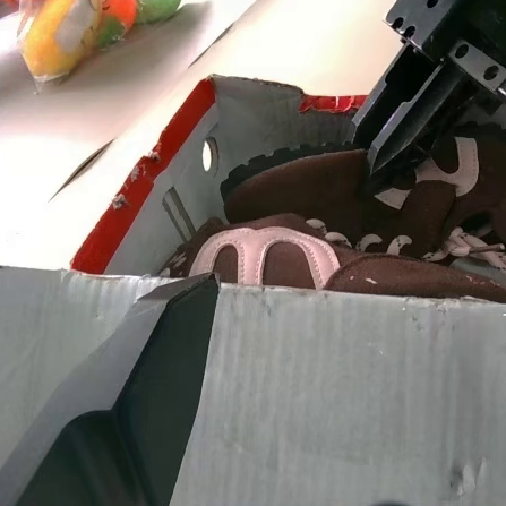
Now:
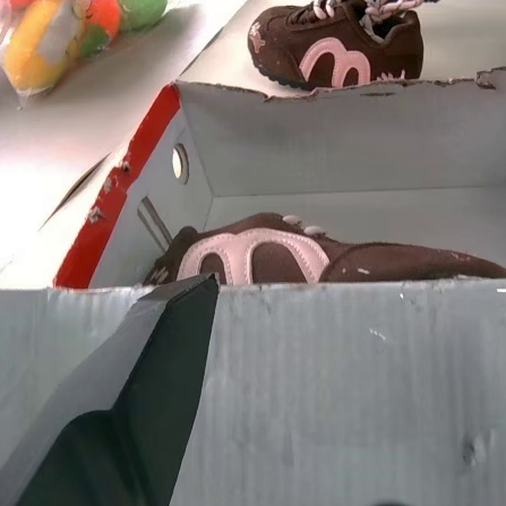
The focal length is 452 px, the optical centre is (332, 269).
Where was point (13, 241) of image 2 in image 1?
[20, 214]
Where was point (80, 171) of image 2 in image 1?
[88, 152]
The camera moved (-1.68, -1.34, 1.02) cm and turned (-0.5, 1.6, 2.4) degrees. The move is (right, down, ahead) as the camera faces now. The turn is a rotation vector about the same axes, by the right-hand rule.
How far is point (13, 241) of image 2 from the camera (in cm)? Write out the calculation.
In image 1: (20, 214)
Lens distortion: too large to triangulate
Depth: about 28.5 cm
